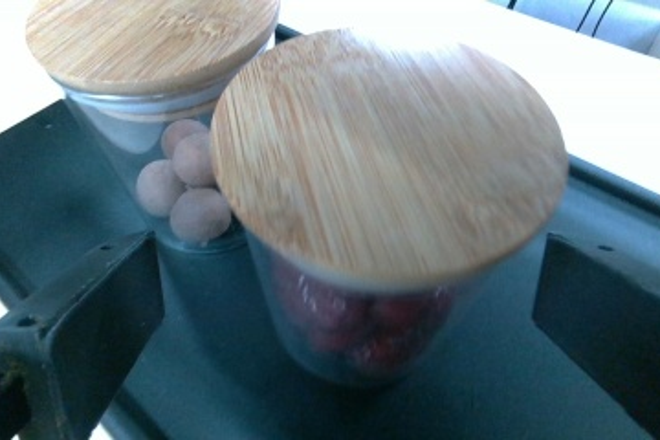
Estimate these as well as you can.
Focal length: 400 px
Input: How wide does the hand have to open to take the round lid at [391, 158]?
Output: Roughly 0.063 meters
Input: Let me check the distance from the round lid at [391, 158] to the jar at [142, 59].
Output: Roughly 0.065 meters
